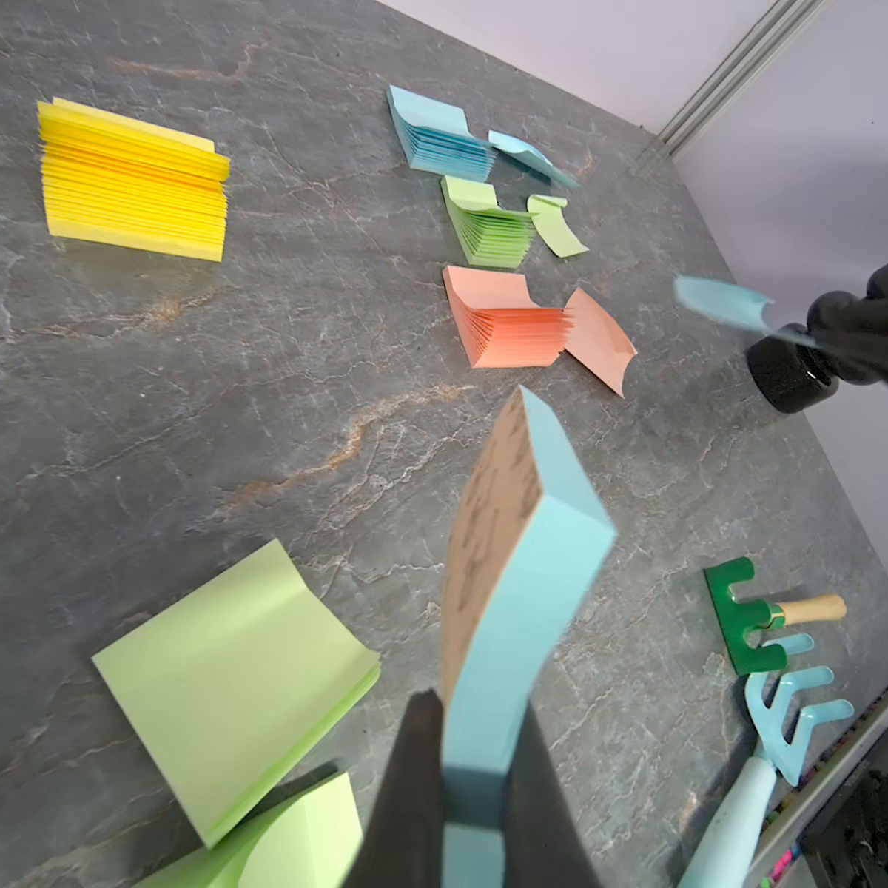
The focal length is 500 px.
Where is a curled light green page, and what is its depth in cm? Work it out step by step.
Location: (237, 676)
Edges: (190, 594), (298, 761)
Span in the image = √((298 − 190)² + (761 − 594)²) = 199 px
Actual span ≈ 7.4 cm
Depth = focal length × actual span / span in the image = 500 × 7.4 / 199 = 18.6 cm
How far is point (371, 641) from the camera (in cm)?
24.0
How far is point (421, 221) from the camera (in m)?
0.385
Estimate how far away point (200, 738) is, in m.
0.175
